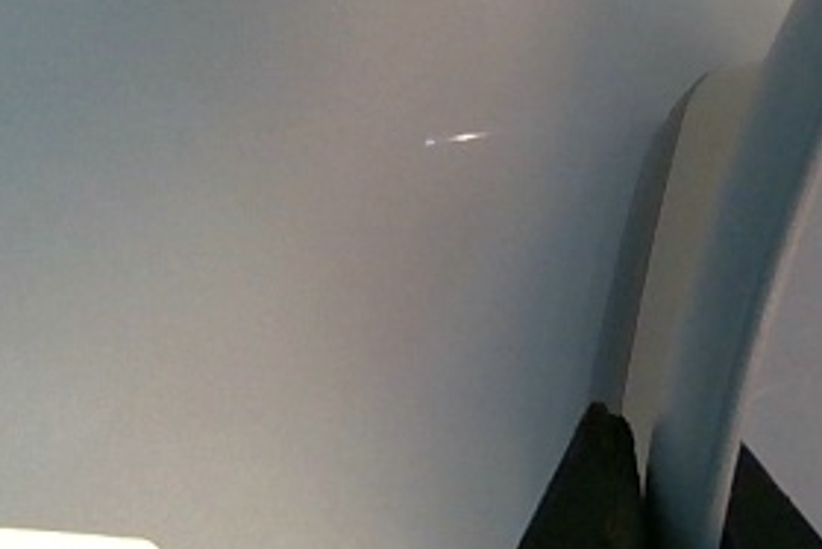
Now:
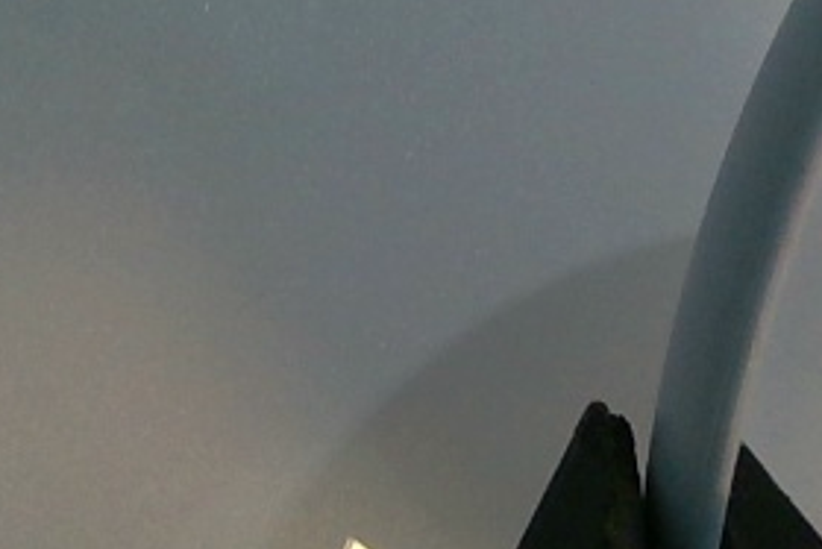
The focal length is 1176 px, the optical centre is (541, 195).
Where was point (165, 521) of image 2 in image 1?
out of view
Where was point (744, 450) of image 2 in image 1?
on the gripper
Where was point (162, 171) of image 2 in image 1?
out of view
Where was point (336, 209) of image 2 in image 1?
out of view
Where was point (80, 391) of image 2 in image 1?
out of view
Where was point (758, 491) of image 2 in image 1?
on the gripper
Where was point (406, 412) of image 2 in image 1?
out of view
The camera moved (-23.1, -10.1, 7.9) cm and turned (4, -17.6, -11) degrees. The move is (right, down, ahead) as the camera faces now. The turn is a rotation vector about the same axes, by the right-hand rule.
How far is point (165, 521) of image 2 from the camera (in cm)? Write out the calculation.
In image 1: out of view, so can't triangulate
Depth by eye ≈ 20.5 cm
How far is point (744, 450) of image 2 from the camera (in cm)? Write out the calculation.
In image 1: it moves with the camera, so can't triangulate
Depth by eye ≈ 8.9 cm
